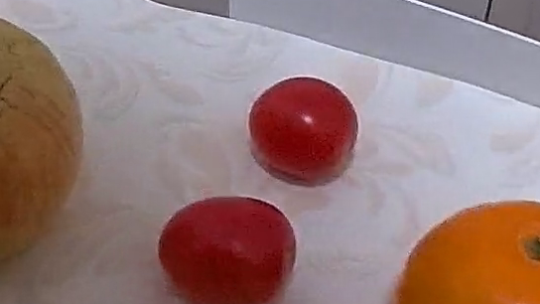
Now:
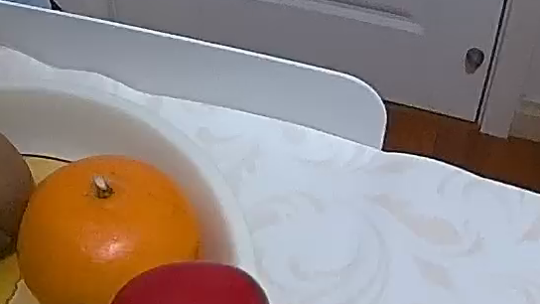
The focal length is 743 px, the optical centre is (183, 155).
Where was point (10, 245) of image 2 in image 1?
out of view
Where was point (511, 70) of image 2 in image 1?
hidden
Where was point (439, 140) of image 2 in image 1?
hidden
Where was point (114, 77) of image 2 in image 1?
out of view
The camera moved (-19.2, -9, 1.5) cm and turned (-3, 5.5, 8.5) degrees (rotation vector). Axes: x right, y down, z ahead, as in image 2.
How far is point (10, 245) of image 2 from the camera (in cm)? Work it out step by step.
Match in image 1: out of view, so can't triangulate
Estimated depth ≈ 26.3 cm
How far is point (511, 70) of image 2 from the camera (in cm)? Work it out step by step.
Match in image 1: hidden, so can't triangulate
Estimated depth ≈ 122.5 cm
